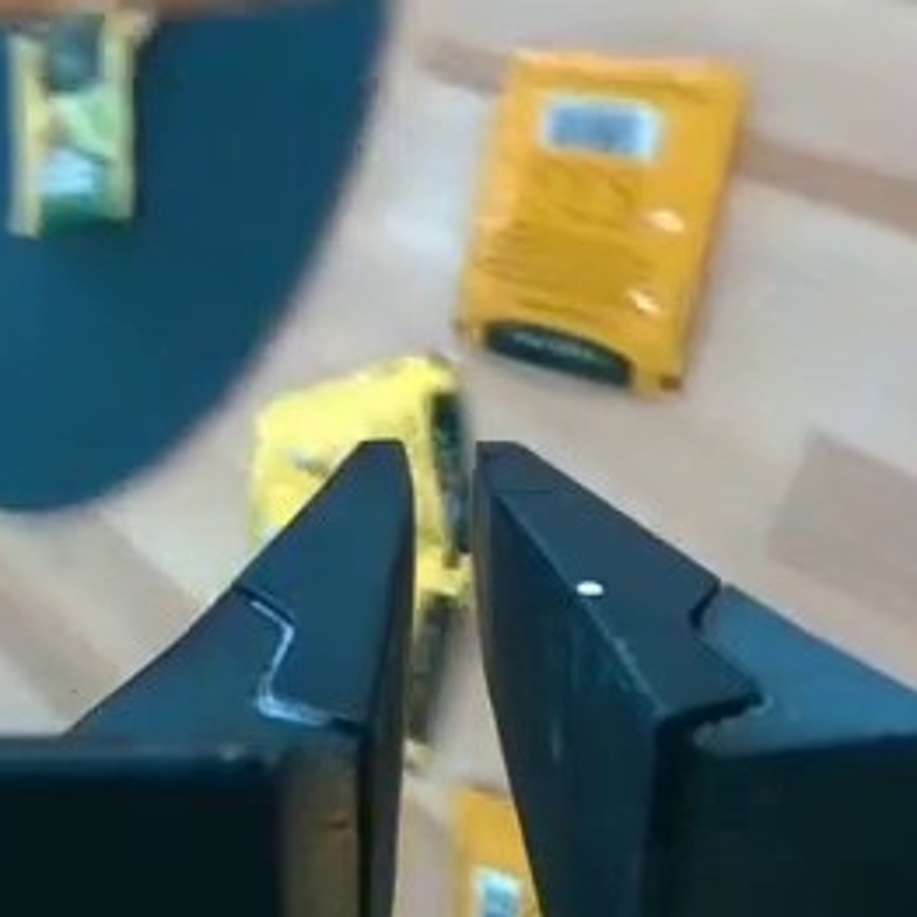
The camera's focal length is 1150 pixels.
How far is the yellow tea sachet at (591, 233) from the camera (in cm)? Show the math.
Physical size ≈ 7.4 cm
Endpoints: (561, 369), (630, 61)
Size in the image = √((630 - 561)² + (369 - 61)²) = 316 px
Depth = focal length × physical size / size in the image = 1150 × 7.4 / 316 = 26.9 cm
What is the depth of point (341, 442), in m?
0.320
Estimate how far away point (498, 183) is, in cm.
29.1
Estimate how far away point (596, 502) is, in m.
0.091
